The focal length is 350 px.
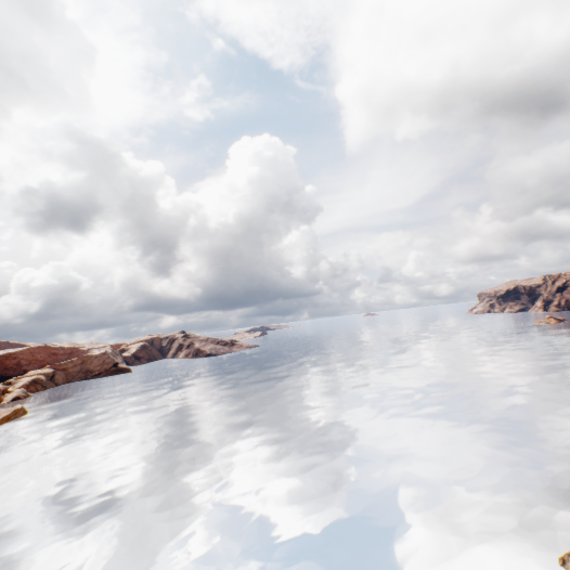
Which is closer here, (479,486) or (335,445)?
(479,486)

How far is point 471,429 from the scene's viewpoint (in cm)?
2954

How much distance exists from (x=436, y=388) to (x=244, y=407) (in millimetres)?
25807

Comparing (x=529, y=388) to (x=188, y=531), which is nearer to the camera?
(x=188, y=531)

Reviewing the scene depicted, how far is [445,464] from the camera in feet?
79.5

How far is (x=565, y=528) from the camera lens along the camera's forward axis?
16232 mm

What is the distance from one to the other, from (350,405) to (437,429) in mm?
12780

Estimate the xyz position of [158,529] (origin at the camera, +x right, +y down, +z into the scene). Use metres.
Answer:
(-7.58, 14.97, 21.60)

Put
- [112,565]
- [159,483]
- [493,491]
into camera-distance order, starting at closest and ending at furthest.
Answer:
[112,565]
[493,491]
[159,483]

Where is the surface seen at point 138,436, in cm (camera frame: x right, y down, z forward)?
(-1697, 1788, 4160)

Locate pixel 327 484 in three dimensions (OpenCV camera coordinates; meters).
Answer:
(3.04, 13.94, 23.87)

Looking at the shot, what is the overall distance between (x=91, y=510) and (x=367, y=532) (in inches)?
763

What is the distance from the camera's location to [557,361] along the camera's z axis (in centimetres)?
5022

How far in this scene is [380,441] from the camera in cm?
2992

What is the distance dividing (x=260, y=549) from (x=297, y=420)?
21.1 metres

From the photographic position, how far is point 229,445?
34103 millimetres

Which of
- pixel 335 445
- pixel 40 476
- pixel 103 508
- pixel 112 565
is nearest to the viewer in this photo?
pixel 112 565

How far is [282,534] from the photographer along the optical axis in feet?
62.8

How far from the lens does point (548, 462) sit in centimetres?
2240

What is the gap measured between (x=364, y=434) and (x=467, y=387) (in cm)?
1915

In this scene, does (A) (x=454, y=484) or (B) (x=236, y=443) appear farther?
(B) (x=236, y=443)

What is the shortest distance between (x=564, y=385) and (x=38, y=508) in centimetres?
5195

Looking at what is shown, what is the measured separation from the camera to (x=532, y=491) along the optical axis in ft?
63.9
